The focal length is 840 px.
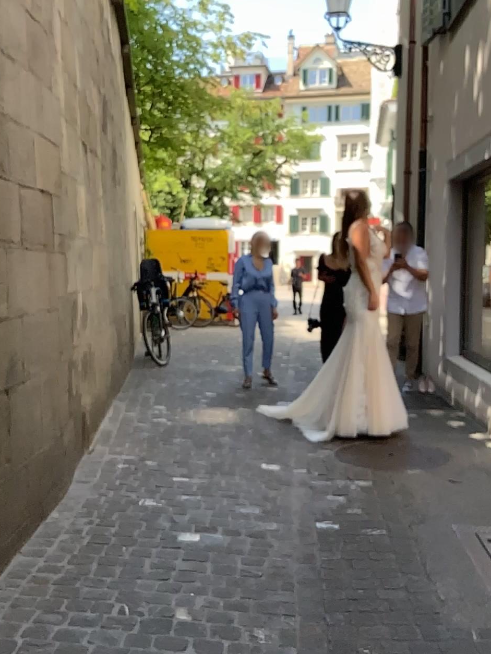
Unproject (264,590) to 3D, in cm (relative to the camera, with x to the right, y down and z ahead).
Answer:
(7, 101, 328)

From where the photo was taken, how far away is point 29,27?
4.09 m

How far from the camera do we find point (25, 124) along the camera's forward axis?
392 centimetres

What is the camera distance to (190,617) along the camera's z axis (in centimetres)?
301

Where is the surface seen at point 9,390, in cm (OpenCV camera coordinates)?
(-101, 27, 359)

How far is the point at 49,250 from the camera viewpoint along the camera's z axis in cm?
428

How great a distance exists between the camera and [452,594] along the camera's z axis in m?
3.27

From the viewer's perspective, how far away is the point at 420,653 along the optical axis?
2811 millimetres

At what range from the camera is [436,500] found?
4.48 m

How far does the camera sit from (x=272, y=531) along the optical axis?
3974 mm

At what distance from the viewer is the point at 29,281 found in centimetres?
390
